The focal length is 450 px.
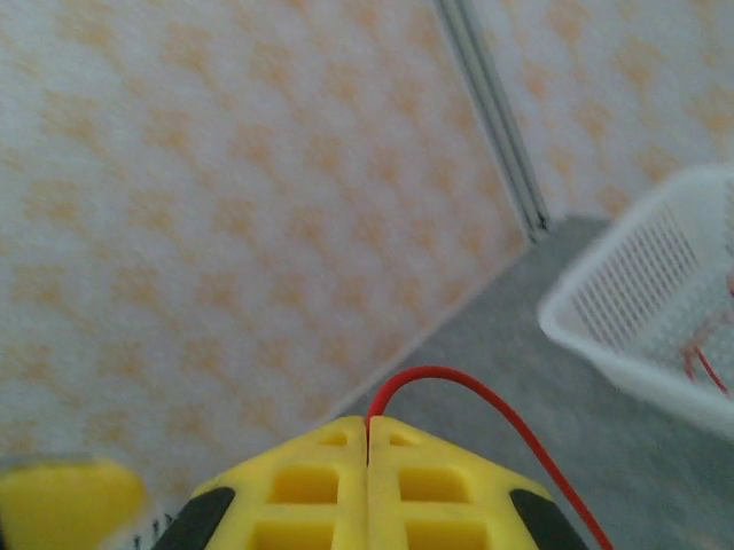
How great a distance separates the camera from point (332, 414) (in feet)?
2.036

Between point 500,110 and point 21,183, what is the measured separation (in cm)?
60.9

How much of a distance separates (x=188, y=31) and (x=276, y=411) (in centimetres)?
50.5

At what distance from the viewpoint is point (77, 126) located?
0.469 meters

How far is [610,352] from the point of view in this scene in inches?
13.82

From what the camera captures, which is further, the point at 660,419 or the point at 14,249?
the point at 14,249

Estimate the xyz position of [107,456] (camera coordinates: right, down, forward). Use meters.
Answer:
(-0.338, 0.237, 0.567)

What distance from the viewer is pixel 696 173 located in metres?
0.462

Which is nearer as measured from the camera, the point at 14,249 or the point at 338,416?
the point at 14,249

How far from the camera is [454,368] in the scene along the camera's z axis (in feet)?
1.856

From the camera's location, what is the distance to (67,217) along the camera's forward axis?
0.485m

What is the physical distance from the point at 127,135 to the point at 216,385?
332 mm

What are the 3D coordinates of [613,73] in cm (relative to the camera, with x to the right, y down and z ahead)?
(27.2, -22.3, 50.1)

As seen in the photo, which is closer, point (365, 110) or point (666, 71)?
point (666, 71)

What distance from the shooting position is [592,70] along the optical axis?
0.517 meters

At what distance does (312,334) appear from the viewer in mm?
651

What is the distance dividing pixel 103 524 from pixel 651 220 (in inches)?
20.06
